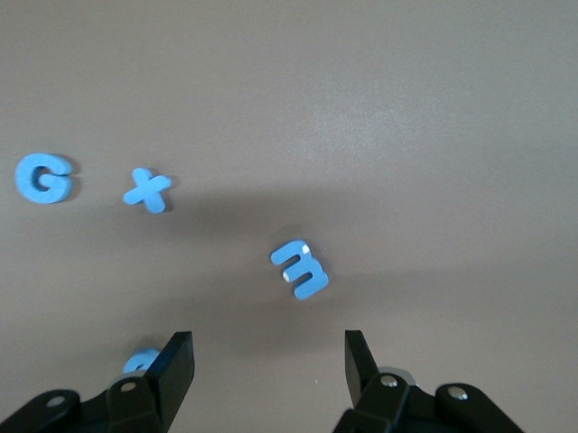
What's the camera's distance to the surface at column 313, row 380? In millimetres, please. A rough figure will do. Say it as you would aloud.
Two hundred thirty-nine millimetres

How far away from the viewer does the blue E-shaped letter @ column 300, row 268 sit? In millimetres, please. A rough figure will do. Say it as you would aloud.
Two hundred twenty-five millimetres

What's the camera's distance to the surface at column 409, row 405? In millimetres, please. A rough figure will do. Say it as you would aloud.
One hundred four millimetres

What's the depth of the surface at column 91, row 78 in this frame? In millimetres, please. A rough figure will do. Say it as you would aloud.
Two hundred fifteen millimetres

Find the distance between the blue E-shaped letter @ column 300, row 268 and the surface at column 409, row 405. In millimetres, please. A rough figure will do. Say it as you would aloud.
One hundred twenty-six millimetres

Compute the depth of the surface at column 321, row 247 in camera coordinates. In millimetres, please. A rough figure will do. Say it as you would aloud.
Two hundred twenty-seven millimetres

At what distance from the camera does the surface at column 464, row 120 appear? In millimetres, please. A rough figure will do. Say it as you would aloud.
Two hundred fifteen millimetres

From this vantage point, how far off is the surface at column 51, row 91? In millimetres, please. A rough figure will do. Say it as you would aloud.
Two hundred sixteen millimetres

